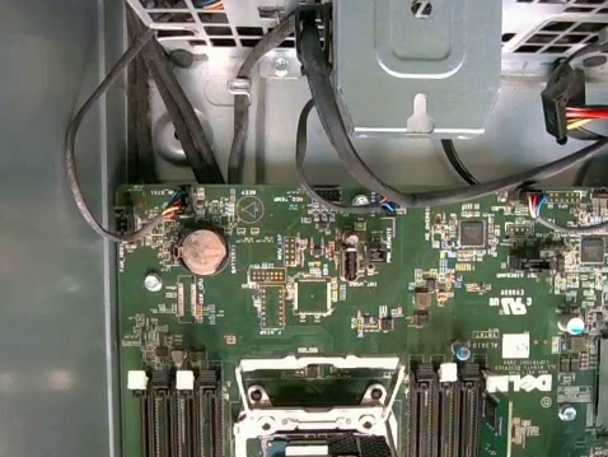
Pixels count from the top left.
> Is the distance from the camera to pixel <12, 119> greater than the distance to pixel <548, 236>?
No.
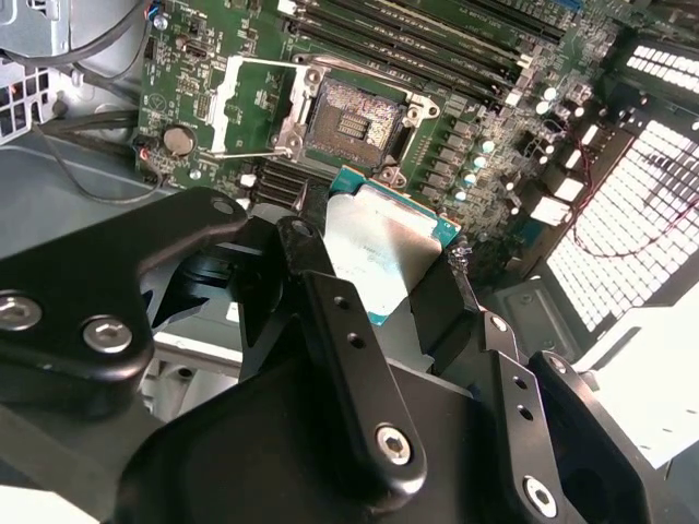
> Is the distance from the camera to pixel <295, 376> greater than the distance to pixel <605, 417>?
No.
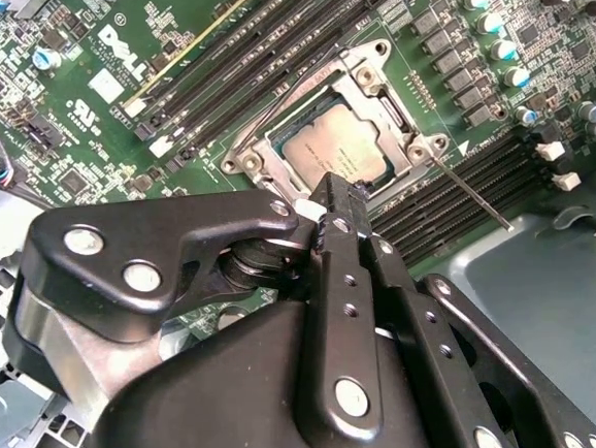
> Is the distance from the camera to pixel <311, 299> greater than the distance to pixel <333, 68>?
No.
